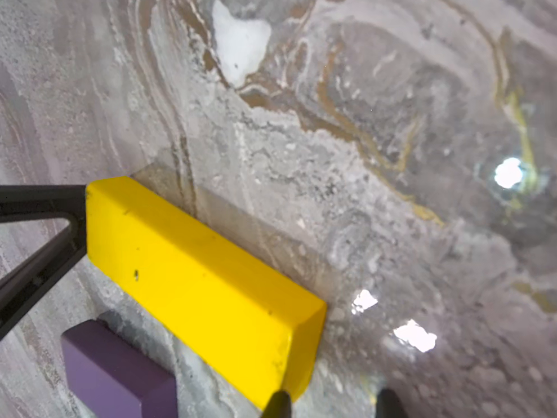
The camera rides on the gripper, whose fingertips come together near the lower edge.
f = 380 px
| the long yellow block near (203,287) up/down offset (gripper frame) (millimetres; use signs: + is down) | -21 |
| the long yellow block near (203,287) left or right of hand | left |
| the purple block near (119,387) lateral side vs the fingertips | left |
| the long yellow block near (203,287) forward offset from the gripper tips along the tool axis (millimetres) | 19 |
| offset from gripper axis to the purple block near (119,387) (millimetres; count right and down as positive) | -81, 38 |
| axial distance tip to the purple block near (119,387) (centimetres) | 4 |
